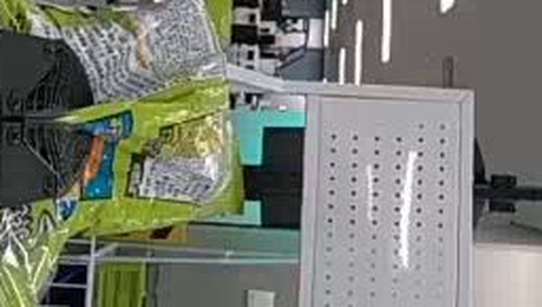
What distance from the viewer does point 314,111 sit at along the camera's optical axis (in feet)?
1.79

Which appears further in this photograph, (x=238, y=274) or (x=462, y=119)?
(x=238, y=274)

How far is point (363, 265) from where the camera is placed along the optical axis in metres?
0.55

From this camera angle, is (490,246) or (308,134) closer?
(308,134)

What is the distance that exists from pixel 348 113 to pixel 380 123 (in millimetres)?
39

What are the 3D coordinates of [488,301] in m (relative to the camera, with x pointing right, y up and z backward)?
(1.003, -0.683, -2.223)

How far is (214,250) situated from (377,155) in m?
1.72

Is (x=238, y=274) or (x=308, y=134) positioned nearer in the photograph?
(x=308, y=134)

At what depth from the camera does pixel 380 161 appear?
1.804ft

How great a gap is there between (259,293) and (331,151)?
5.865ft

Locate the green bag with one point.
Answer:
(181,106)

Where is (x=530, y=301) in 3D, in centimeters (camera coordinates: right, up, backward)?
(118.8, -67.7, -220.9)

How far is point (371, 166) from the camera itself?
0.55 metres

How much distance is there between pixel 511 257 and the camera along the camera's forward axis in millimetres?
2204

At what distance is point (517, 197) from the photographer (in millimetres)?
1413

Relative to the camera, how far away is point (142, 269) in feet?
6.21

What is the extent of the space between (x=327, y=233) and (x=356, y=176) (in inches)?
2.96

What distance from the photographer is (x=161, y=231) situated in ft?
7.29
